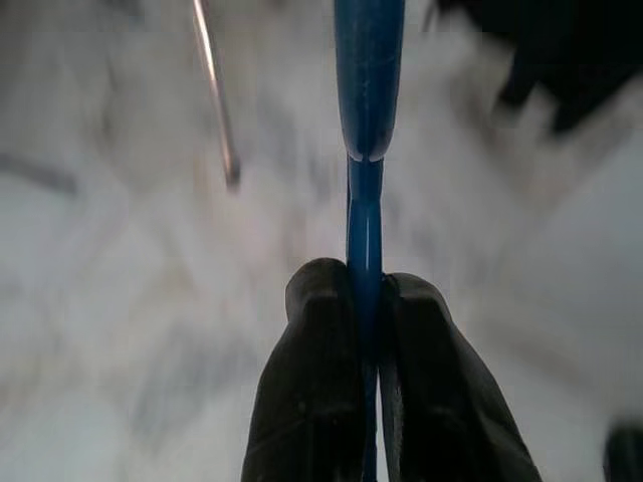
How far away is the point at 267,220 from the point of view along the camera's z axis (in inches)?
31.46

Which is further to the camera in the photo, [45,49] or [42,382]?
[45,49]

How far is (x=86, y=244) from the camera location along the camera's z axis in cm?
85.2

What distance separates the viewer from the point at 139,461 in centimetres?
71.6

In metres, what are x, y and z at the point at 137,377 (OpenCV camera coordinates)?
(-0.347, 0.252, 0.761)

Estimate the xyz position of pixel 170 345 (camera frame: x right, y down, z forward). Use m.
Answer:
(-0.287, 0.195, 0.766)

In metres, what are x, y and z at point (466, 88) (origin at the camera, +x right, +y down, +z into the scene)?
(0.286, -0.308, 0.824)

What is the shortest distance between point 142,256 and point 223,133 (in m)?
0.299

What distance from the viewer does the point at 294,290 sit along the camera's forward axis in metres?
0.088

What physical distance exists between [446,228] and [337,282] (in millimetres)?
705

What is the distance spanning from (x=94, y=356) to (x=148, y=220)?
0.283 meters

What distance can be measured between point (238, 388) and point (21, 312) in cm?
49.9

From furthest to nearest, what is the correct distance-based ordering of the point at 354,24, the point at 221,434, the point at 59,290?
the point at 59,290 → the point at 221,434 → the point at 354,24

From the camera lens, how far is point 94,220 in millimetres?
861

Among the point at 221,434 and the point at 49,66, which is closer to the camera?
the point at 221,434

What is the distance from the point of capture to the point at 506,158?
2.574 feet

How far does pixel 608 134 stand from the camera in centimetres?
77.3

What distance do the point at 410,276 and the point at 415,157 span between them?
0.745 metres

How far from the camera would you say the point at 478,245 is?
739 millimetres

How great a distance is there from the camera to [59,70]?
0.960 m

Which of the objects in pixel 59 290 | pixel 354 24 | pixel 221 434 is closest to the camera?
pixel 354 24

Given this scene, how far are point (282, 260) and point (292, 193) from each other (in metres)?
0.135
